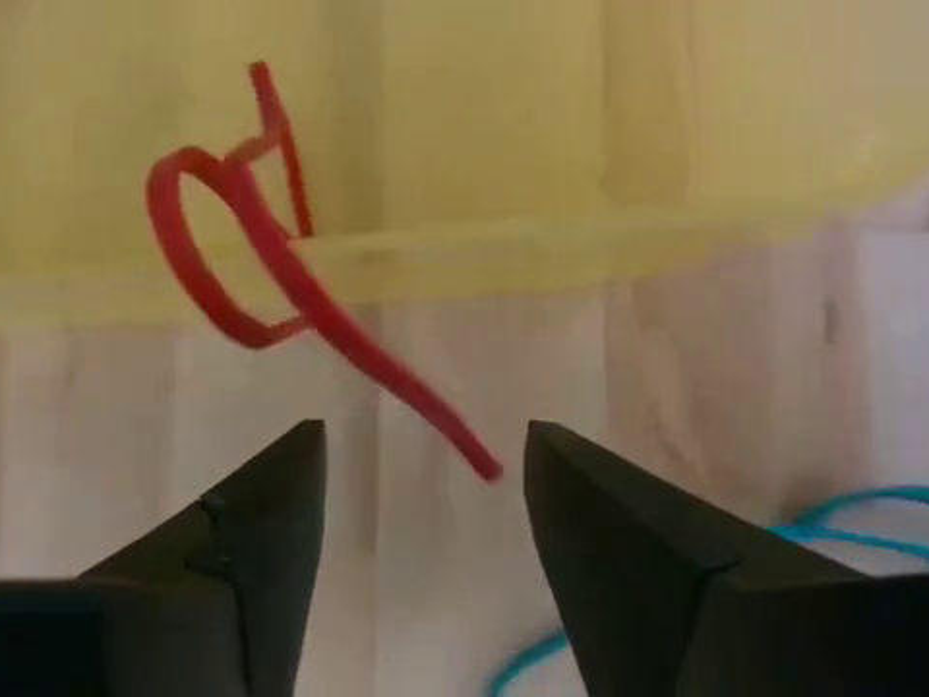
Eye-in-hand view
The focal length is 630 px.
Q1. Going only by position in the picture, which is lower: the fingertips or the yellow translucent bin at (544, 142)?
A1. the fingertips

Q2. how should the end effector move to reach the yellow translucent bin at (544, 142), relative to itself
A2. 23 millimetres right, 50 millimetres up, 38 millimetres forward

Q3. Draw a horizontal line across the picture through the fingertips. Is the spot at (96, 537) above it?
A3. no

